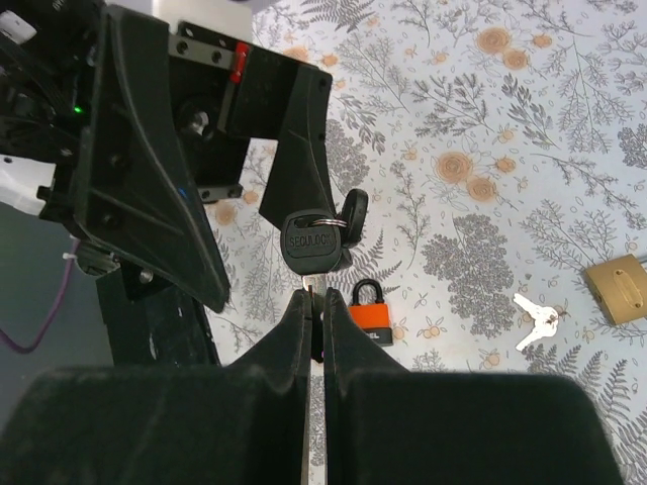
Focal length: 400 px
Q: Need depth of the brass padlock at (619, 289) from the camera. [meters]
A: 0.363 m
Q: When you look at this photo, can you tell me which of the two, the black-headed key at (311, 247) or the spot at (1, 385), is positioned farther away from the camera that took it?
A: the spot at (1, 385)
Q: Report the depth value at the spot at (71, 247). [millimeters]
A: 555 mm
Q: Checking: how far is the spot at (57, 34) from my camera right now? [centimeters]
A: 19.8 cm
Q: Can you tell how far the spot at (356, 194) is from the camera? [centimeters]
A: 14.0 cm
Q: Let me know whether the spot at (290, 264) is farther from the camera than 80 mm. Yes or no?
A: yes
